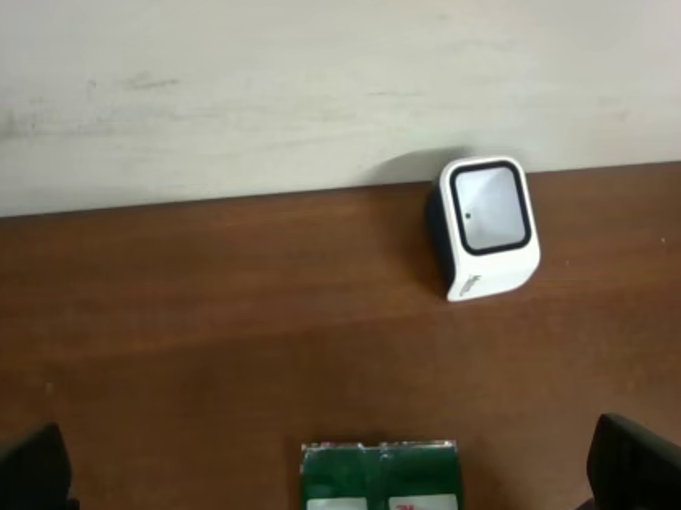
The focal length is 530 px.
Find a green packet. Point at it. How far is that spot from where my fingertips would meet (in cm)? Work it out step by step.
Where the fingertips would meet: at (329, 448), depth ≈ 9.5 cm
Green packet: at (383, 505), depth ≈ 44.9 cm
Forward = object depth - fingertip depth = 44.9 - 9.5 = 35.4 cm
Right of the fingertips ≈ 4.3 cm
Down from the fingertips ≈ 17.4 cm
Distance = √(forward² + right² + down²) = √(35.4² + 4.3² + 17.4²) = 39.7 cm
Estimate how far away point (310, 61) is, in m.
0.394
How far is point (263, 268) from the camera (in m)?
0.529
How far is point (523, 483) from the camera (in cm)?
47.6
